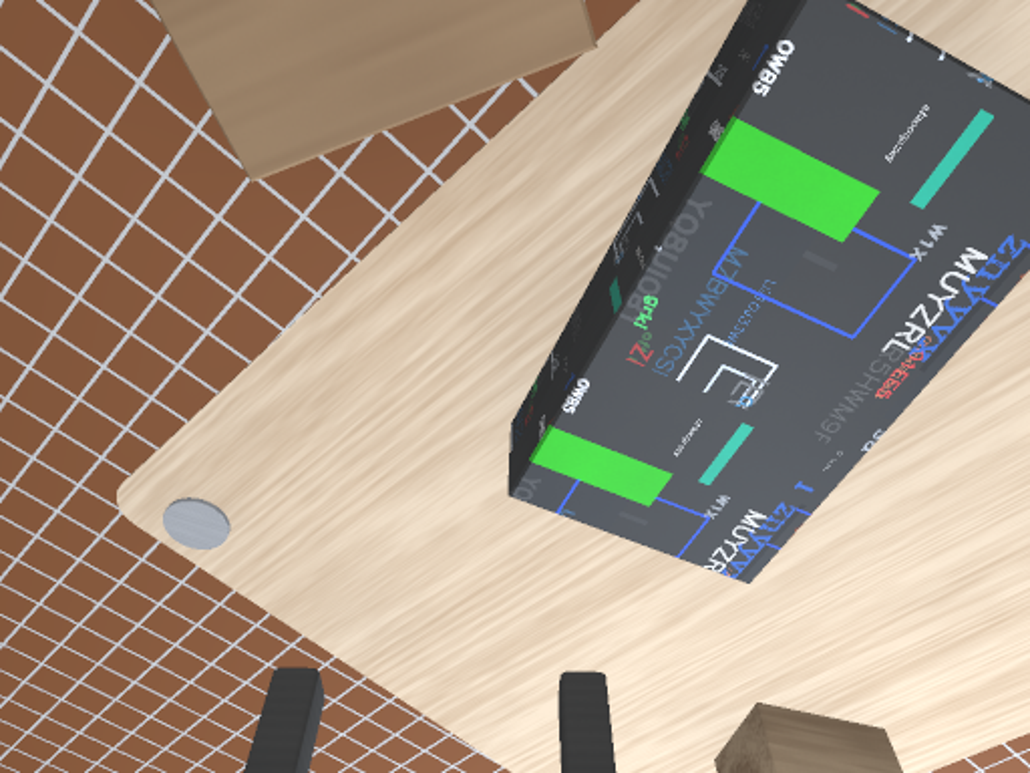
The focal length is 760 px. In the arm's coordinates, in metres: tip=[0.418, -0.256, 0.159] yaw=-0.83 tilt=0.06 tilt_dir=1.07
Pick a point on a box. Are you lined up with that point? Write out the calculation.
Box: pixel (779, 286)
Where the gripper would land: (481, 354)
Error right in the image ≈ 0.066 m
Error up in the image ≈ 0.038 m
Image right, in the arm's axes = (cos(yaw), sin(yaw)) = (cos(-0.83), sin(-0.83)) = (0.675, -0.738)
Image up, in the arm's axes = (-sin(yaw), cos(yaw)) = (0.738, 0.675)
Move = error right × image right + error up × image up = 0.066 × (0.675, -0.738) + 0.038 × (0.738, 0.675) = (0.073, -0.023) m
Target = tip + move = (0.418, -0.256) + (0.073, -0.023) = (0.491, -0.279) m
Length of the move = √(0.073² + (-0.023)²) = 0.077 m
Lined up (within 0.02 m)? 0.077 ≥ 0.02, so no
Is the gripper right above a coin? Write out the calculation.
Coin: pixel (196, 524)
Where the gripper would land: (481, 354)
Error right in the image ≈ -0.091 m
Error up in the image ≈ -0.064 m
Image right, in the arm's axes = (cos(yaw), sin(yaw)) = (cos(-0.83), sin(-0.83)) = (0.675, -0.738)
Image up, in the arm's axes = (-sin(yaw), cos(yaw)) = (0.738, 0.675)
Move = error right × image right + error up × image up = -0.091 × (0.675, -0.738) + (-0.064) × (0.738, 0.675) = (-0.109, 0.024) m
Target = tip + move = (0.418, -0.256) + (-0.109, 0.024) = (0.309, -0.232) m
Length of the move = √((-0.109)² + 0.024²) = 0.112 m
Lined up (within 0.02 m)? 0.112 ≥ 0.02, so no
